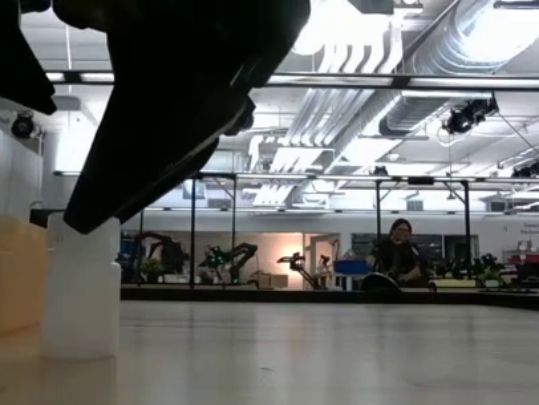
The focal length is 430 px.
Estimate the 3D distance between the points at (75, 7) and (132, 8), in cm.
3.3
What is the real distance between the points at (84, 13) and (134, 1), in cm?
3.6
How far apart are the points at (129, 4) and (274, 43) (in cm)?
11.1
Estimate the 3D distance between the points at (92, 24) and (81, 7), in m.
0.01
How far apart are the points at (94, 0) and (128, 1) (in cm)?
1.8
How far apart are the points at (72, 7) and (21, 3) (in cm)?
24.5
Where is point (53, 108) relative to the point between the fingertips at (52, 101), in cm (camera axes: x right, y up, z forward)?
-0.6, 0.0, 1.9
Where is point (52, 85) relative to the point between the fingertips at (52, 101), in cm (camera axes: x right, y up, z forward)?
0.8, 0.7, -2.2
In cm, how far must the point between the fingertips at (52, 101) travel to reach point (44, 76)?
2.8
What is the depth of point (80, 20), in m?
0.23
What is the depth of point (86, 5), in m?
0.21
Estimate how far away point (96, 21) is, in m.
0.23
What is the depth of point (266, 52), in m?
0.13
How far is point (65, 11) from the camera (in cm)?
22.3
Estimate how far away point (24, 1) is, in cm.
40.8
